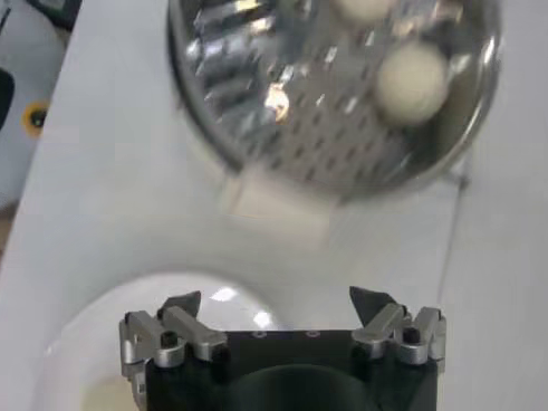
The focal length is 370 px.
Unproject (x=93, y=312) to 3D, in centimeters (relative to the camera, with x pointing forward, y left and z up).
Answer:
(41.8, 21.2, -12.5)

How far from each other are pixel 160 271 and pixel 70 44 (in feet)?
0.977

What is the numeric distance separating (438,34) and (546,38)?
277 millimetres

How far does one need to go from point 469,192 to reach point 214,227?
39.7cm

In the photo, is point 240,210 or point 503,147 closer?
point 240,210

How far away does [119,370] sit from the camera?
430 mm

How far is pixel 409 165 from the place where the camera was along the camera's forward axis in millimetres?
373

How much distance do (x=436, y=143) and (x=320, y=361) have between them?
293mm

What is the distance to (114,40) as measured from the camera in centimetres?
45.2

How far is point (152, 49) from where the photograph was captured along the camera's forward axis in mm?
464

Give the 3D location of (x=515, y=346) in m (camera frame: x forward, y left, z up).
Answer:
(0.449, -0.292, -0.171)

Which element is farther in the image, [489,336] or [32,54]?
[32,54]

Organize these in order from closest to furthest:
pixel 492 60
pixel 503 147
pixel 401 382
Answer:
pixel 401 382 < pixel 492 60 < pixel 503 147

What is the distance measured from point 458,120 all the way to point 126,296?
408 millimetres

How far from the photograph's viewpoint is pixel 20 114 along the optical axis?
849mm

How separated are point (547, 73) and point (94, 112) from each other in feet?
2.008

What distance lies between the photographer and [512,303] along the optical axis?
46.4 cm

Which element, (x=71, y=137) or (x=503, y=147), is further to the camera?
(x=503, y=147)

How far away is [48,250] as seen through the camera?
0.421 m

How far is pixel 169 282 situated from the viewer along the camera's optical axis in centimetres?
44.4

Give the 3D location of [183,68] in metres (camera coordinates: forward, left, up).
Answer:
(0.305, 0.076, 0.114)

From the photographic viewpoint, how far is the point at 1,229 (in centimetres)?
96.9

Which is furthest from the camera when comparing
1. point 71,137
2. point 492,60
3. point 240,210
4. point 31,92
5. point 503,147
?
point 31,92
